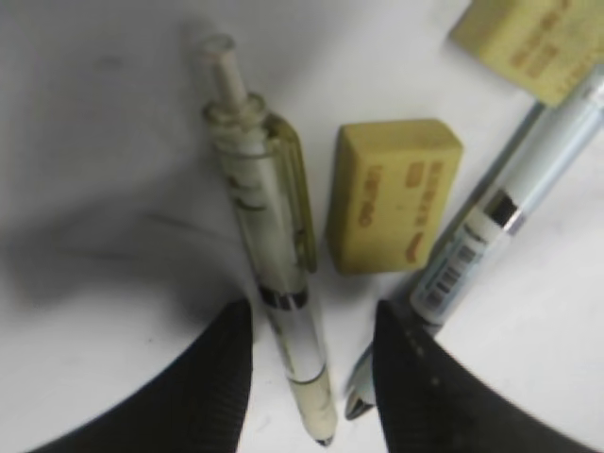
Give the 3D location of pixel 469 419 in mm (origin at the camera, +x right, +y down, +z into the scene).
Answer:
(25, 31, 69)

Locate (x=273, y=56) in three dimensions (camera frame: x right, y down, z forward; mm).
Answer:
(-5, -25, 77)

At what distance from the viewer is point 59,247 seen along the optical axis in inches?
3.75

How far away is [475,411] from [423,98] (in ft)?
0.18

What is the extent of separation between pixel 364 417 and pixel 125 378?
0.09m

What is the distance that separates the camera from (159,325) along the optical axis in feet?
0.38

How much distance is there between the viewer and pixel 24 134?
0.256 feet

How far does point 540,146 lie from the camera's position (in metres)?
0.09

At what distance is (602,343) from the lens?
16.7 centimetres

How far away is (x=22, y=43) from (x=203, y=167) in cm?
3.4

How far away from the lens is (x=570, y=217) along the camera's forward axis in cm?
11.9

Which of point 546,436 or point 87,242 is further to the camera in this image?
point 87,242

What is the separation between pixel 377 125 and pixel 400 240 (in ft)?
0.08

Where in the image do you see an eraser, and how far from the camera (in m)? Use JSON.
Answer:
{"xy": [392, 193], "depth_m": 0.087}

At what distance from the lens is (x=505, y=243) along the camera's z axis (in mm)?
106

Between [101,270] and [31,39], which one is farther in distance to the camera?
[101,270]

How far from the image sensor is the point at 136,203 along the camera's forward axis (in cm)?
9.1

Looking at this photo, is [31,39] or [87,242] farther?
[87,242]

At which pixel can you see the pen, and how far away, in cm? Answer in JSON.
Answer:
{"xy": [271, 274], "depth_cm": 9.9}
